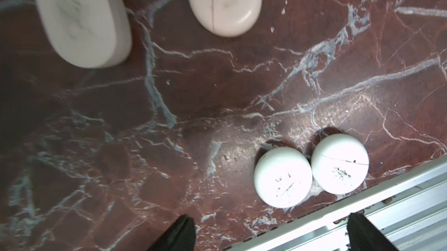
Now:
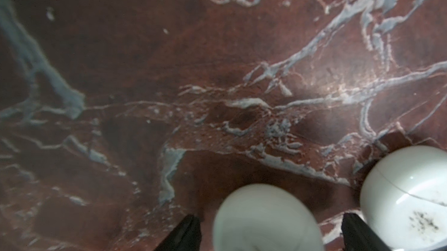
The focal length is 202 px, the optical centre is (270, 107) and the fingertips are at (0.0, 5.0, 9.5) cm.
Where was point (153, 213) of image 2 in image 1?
[203, 181]
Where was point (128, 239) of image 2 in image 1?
[188, 200]
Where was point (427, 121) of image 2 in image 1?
[347, 119]
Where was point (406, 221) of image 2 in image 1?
[331, 173]
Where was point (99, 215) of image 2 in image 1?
[174, 184]
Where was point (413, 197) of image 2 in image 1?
[329, 158]
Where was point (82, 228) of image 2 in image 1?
[164, 194]
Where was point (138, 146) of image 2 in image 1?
[199, 142]
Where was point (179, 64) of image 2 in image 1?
[220, 99]
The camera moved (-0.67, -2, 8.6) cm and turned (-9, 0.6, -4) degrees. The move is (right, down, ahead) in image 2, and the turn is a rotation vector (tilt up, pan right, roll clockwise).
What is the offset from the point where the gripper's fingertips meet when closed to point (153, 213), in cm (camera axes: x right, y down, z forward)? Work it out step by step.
Same point in image 1: (203, 181)
Lens distortion: small
With the camera's turn undone = (203, 181) rotated by (9, -0.6, 4) degrees = (200, 142)
Disparity in y = 142 - 213 = -71 px
Pixels from centre = 142 - 107 = 35 px
Depth = (focal length * move down - pixels from centre * move ahead) / disparity = (202 * (-2) - 35 * 8.6) / (-71) = (-404 - 301) / (-71) = -705 / (-71) = 9.9 cm
Right of the camera ~ -5.8 cm
Down from the camera ~ 4.9 cm
Offset = (right, down, depth) - fingertips = (-5.8, 4.9, 9.9) - (0.0, 5.0, 9.5) = (-5.8, -0.1, 0.4) cm
Between the fingers? no
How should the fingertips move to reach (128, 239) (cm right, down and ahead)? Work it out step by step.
Same point in image 1: (188, 200)
Lens distortion: small
With the camera's turn undone = (188, 200) rotated by (9, -0.6, 4) degrees = (185, 159)
Disparity in y = 159 - 239 = -80 px
Pixels from centre = 159 - 107 = 52 px
Depth = (focal length * move down - pixels from centre * move ahead) / disparity = (202 * (-2) - 52 * 8.6) / (-80) = (-404 - 447.2) / (-80) = -851.2 / (-80) = 10.6 cm
Right of the camera ~ -7.5 cm
Down from the camera ~ 6.5 cm
Offset = (right, down, depth) - fingertips = (-7.5, 6.5, 10.6) - (0.0, 5.0, 9.5) = (-7.5, 1.5, 1.1) cm
Between the fingers? no
